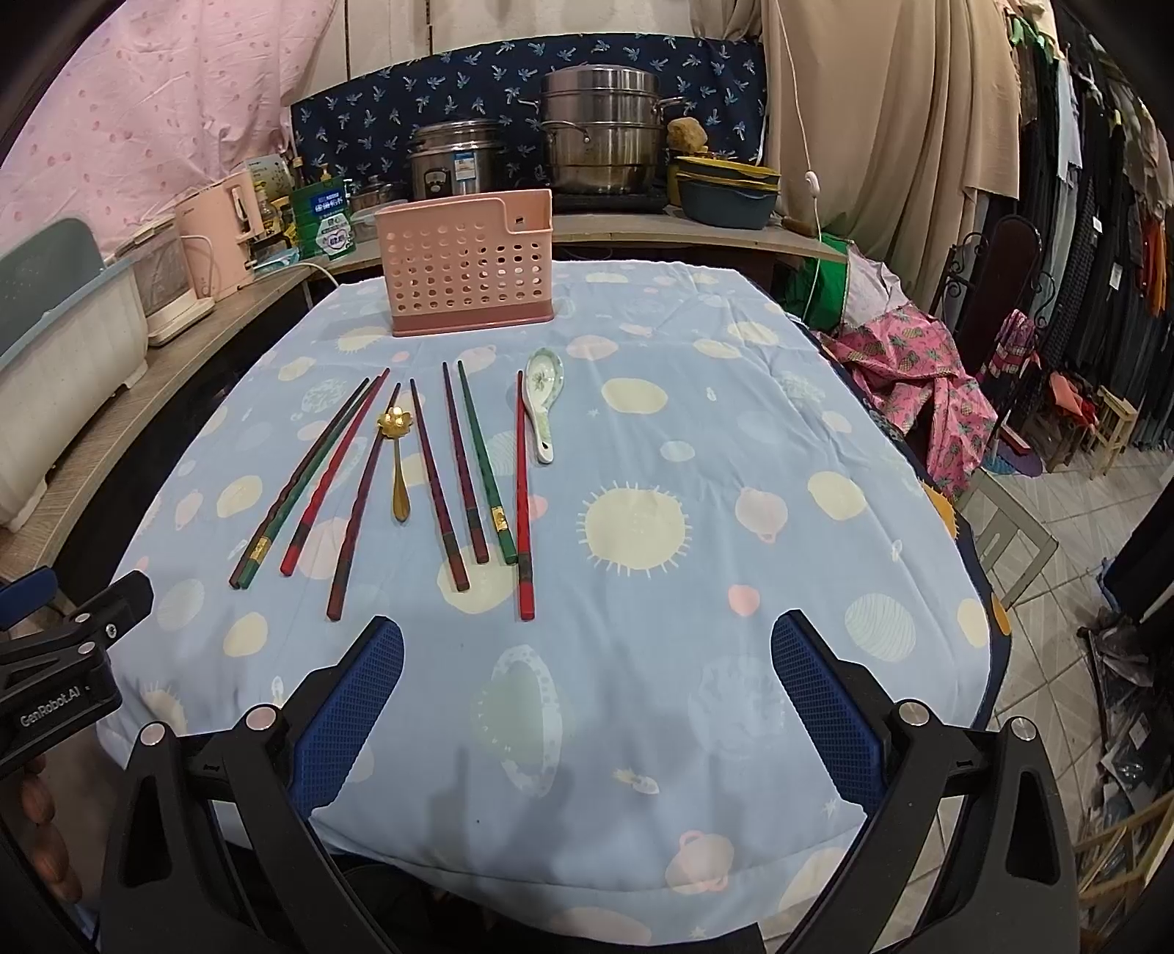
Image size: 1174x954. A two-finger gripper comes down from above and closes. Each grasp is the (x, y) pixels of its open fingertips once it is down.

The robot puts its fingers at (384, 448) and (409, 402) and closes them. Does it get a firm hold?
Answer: Yes

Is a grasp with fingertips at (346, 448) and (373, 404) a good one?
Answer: No

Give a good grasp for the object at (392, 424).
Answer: [[368, 424], [420, 425]]

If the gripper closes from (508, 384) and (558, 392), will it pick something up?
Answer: Yes

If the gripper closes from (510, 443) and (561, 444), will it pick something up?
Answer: No

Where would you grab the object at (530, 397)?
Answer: [[511, 393], [551, 396]]

